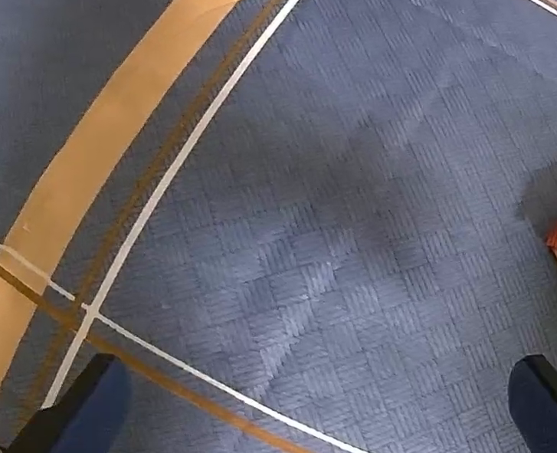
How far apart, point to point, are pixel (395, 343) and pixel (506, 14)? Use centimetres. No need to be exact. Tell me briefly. Measured point to point, pixel (395, 343) and pixel (506, 14) are 16 cm apart.
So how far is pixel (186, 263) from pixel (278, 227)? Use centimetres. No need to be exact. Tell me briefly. The real-world distance between pixel (186, 263) and pixel (278, 227) is approximately 3 cm.
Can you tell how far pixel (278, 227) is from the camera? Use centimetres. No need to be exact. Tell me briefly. Looking through the camera, pixel (278, 227) is about 16 cm away.
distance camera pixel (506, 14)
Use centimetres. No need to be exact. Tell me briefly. From where the picture was taken, pixel (506, 14) is about 19 cm away.
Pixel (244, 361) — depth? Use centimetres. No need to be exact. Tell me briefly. The z-distance from the camera to pixel (244, 361) is 15 cm.
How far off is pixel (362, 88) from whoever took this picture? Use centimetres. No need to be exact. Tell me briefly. The camera is separated from pixel (362, 88) by 17 cm.
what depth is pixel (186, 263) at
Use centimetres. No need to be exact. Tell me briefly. Pixel (186, 263) appears at a camera distance of 15 cm.
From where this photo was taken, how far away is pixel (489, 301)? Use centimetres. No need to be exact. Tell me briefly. Looking through the camera, pixel (489, 301) is about 15 cm away.
